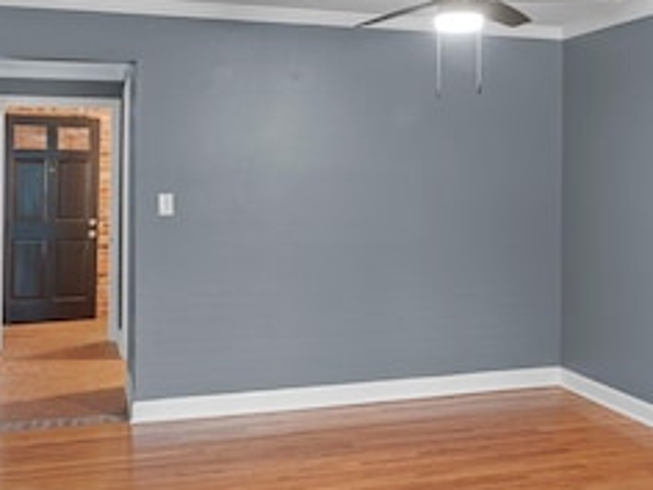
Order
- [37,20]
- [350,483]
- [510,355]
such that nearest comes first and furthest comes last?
[350,483], [37,20], [510,355]

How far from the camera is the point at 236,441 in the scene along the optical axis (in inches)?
176

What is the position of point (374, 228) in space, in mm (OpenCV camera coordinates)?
(296, -107, 5107)

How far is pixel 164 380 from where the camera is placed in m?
4.83

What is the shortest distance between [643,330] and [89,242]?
528cm

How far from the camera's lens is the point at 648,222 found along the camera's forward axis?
4641mm

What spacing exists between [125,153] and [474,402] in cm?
251

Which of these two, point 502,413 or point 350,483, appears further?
point 502,413

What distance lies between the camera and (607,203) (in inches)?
196

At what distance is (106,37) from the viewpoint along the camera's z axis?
463cm

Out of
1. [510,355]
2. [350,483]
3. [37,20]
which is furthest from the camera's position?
[510,355]

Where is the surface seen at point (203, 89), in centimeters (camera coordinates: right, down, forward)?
(-68, -87, 478)

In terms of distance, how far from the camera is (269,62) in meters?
4.87

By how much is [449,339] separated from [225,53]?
216cm

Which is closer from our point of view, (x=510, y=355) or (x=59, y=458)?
(x=59, y=458)

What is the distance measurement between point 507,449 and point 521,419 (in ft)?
1.79

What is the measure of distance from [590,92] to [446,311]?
62.8 inches

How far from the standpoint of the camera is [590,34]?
201 inches

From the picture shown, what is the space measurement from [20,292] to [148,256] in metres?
3.73

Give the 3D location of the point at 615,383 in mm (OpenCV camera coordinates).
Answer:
(1680, 792, 4952)

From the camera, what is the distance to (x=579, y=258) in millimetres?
5273

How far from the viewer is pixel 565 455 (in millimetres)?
4201
